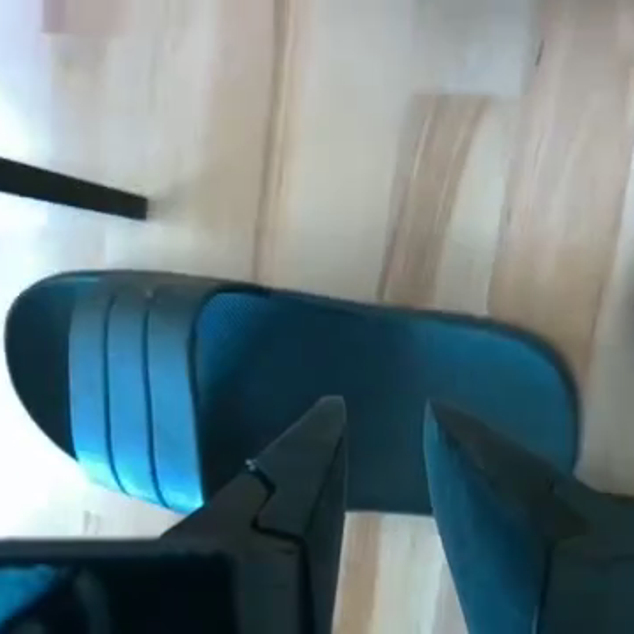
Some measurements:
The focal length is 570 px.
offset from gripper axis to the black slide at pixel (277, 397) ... 0.034 m left, then 0.052 m down.
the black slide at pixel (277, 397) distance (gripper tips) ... 0.127 m.
